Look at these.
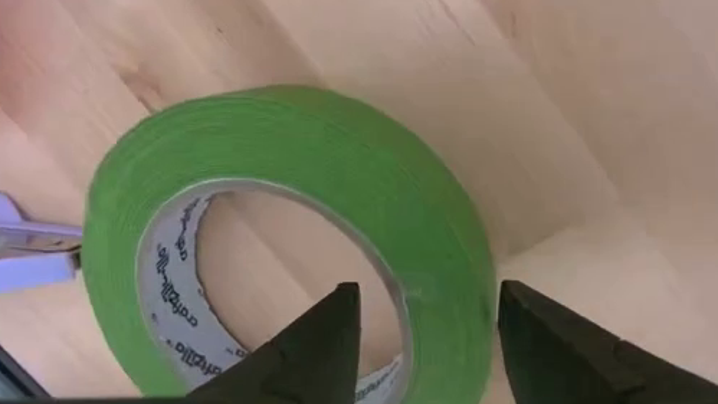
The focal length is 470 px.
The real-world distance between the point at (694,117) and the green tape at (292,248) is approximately 11.2 cm.
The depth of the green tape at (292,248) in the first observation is 14.7 cm.
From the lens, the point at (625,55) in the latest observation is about 10.0 cm away.
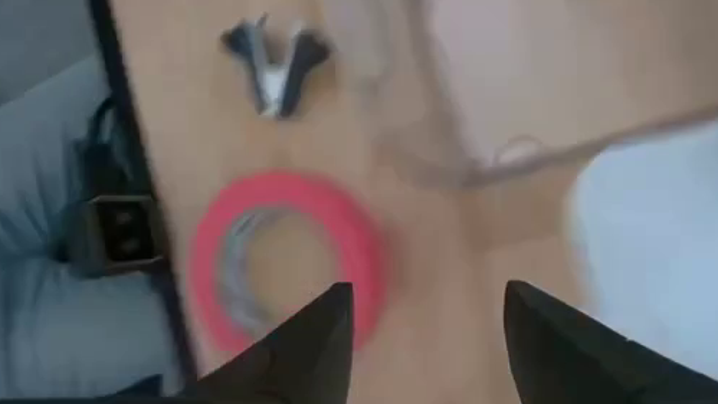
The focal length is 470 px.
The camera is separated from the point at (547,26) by 23.5 cm.
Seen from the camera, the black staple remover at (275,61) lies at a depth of 28.9 cm.
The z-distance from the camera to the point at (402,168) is 26.4 cm.
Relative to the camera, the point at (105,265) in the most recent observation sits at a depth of 27.7 cm.
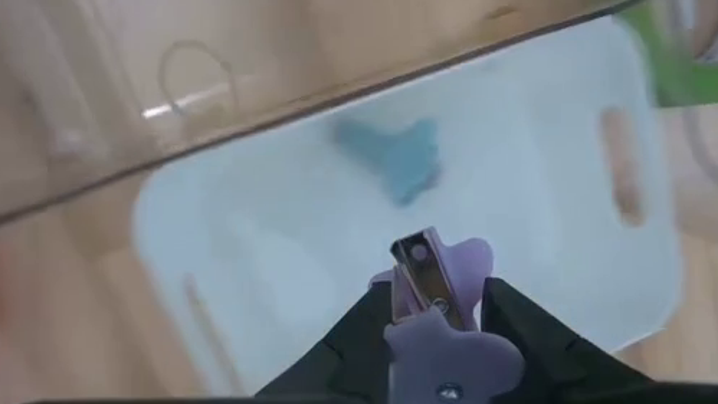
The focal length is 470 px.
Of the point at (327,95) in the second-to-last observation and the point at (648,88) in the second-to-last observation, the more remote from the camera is the point at (327,95) in the second-to-last observation.
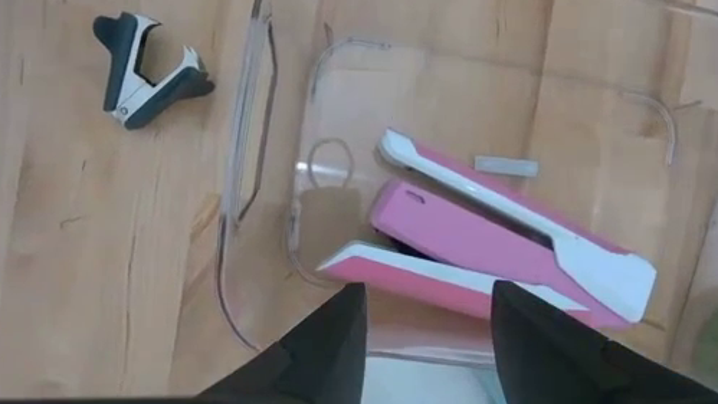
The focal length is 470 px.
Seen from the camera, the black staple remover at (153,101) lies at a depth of 25.1 cm.
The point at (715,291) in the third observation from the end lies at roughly 20.3 cm from the camera.
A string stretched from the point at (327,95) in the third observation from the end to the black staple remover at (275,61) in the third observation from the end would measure 4.0 cm.
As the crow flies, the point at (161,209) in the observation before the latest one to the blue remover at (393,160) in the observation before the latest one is 11.7 cm.
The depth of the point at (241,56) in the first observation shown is 13.2 cm.
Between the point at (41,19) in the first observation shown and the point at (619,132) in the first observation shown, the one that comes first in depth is the point at (619,132) in the first observation shown.
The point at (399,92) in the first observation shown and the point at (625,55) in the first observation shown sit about 5.3 cm from each other.
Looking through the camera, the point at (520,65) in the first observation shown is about 10.8 cm away.
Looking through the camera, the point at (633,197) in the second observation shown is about 21.7 cm away.
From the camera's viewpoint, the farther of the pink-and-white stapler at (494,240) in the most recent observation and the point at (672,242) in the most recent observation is the point at (672,242) in the most recent observation.
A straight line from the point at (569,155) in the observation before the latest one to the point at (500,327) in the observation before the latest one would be 21.4 cm long.
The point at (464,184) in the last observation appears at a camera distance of 23.6 cm.
